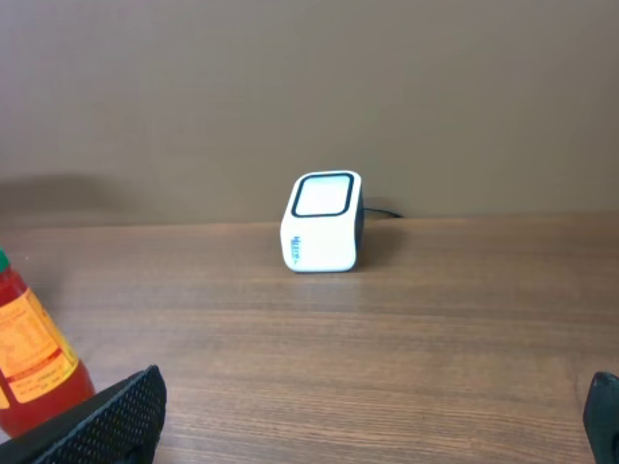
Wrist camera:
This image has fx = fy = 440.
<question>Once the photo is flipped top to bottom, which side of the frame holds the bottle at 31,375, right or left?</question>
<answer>Left</answer>
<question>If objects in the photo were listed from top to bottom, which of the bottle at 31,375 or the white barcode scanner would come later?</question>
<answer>The bottle</answer>
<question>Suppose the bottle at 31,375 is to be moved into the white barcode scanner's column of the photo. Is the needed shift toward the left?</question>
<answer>No</answer>
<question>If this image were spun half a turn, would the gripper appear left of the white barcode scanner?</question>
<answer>Yes</answer>
